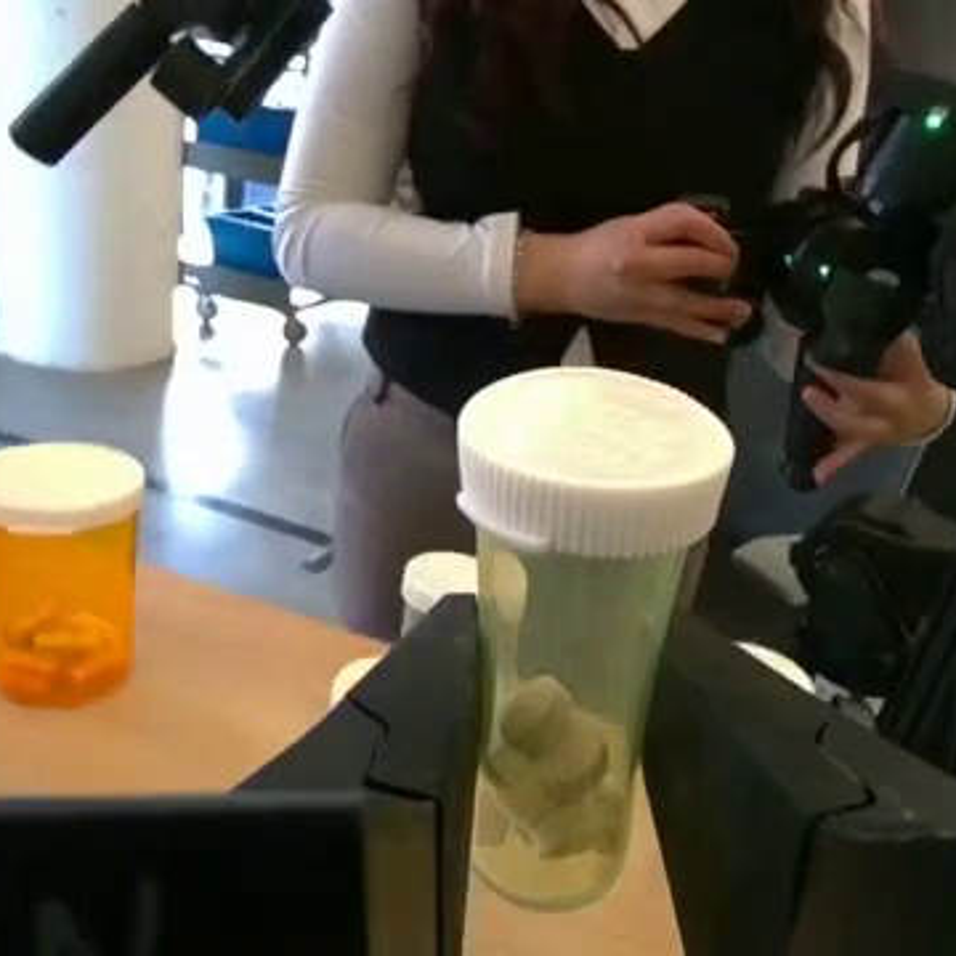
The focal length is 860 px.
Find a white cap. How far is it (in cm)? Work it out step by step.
Position in the image: (596, 455)
Opposite edges: (460, 462), (731, 462)
Apparent size = 731 - 460 = 271 px
Physical size ≈ 2.6 cm
Distance from the camera = focal length × physical size / apparent size = 860 × 2.6 / 271 = 8.3 cm
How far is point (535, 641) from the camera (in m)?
0.088
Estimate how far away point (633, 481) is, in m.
0.080
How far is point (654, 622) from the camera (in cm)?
8.8
